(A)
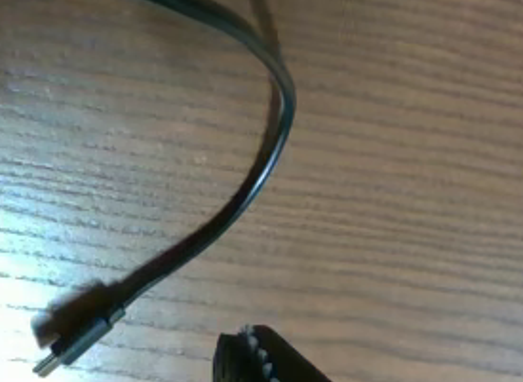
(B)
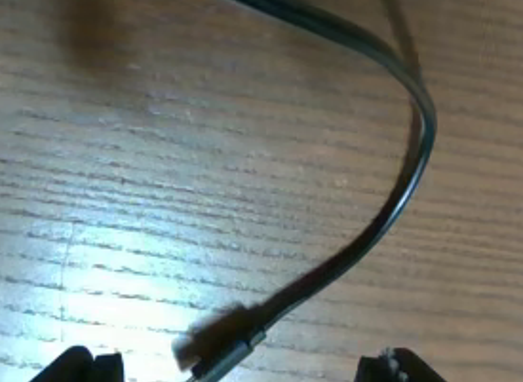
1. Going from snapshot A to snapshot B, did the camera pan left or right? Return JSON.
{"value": "left"}
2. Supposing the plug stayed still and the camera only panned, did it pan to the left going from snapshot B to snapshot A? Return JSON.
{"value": "no"}
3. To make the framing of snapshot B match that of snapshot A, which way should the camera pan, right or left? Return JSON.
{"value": "right"}
